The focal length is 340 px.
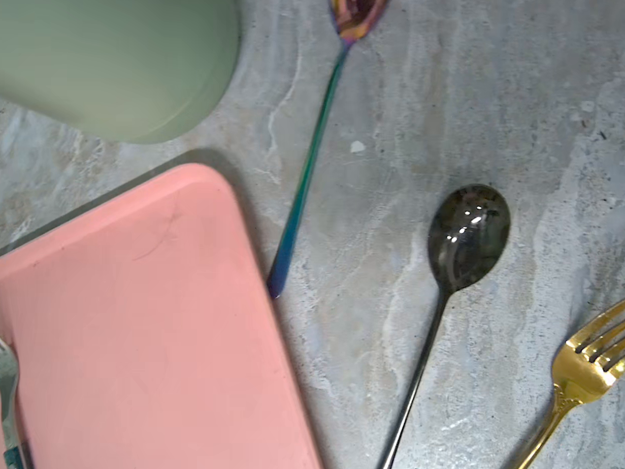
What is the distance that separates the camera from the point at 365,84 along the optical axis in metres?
0.190

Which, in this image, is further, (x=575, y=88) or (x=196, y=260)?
(x=196, y=260)

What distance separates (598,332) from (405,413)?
0.353 ft

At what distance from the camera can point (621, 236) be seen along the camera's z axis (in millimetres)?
168

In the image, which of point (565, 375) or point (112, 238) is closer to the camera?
point (565, 375)

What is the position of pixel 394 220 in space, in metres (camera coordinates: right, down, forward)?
(0.046, -0.007, 0.192)

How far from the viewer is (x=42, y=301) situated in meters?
0.253

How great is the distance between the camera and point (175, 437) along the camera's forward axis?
0.772 feet

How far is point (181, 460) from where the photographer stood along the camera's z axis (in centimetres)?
23.6

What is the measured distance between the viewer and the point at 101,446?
25.1 centimetres

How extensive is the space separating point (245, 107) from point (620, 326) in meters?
0.228

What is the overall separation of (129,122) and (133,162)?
0.176 ft

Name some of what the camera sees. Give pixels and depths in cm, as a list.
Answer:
- dark spoon [468,237]: 18.0 cm
- pink tray [139,351]: 23.7 cm
- gold fork [589,367]: 17.3 cm

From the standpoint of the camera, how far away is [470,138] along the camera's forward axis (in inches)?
7.09

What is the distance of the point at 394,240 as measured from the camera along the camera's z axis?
7.58 inches

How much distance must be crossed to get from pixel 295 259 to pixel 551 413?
0.160 m

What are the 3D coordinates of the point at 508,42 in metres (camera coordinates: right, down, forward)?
(0.099, -0.090, 0.173)

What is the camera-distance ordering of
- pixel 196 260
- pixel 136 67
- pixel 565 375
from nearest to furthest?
pixel 136 67 → pixel 565 375 → pixel 196 260
